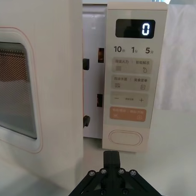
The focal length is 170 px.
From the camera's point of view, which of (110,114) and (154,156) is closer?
(110,114)

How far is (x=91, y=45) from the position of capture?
0.797 feet

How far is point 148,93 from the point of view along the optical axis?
25.3cm

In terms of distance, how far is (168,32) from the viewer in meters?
0.503

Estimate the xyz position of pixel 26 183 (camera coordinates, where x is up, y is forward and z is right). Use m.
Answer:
(-0.126, 0.247, -0.105)

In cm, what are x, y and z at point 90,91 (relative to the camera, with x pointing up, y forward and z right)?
(1.1, 28.0, -1.3)

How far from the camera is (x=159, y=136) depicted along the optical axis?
0.367 metres

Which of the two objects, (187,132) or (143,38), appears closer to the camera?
(143,38)

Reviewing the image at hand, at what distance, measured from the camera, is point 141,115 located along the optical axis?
10.54 inches

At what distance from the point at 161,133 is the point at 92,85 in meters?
0.213

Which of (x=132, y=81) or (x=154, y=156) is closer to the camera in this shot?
(x=132, y=81)

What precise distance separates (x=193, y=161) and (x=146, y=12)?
0.872 ft

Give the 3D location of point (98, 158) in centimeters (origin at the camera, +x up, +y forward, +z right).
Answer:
(-10.9, 29.8, 0.1)

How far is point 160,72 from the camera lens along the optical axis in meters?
0.559

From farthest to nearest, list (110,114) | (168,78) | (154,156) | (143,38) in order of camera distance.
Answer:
(168,78) > (154,156) > (110,114) > (143,38)

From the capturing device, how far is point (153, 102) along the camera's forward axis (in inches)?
10.12

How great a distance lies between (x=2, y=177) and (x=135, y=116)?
0.742ft

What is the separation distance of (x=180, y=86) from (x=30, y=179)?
20.33 inches

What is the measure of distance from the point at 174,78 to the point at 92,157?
1.341ft

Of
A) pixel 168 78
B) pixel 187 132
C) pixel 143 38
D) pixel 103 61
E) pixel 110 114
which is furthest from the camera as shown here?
pixel 168 78

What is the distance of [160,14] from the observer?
0.212 meters

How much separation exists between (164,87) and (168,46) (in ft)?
0.448

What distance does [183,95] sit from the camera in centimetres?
56.5
